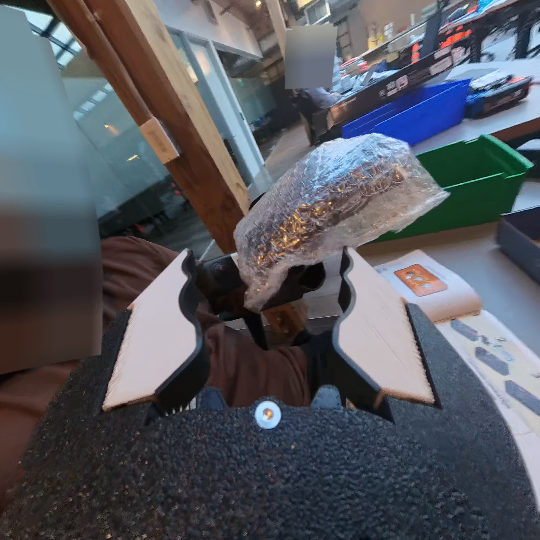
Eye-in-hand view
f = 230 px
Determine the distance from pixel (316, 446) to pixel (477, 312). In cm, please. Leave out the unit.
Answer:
39.8
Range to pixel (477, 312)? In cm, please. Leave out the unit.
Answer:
32.2
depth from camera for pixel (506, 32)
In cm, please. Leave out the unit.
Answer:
332.9
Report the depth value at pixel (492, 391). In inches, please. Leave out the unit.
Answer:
10.1
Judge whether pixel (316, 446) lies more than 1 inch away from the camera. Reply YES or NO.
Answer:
YES.
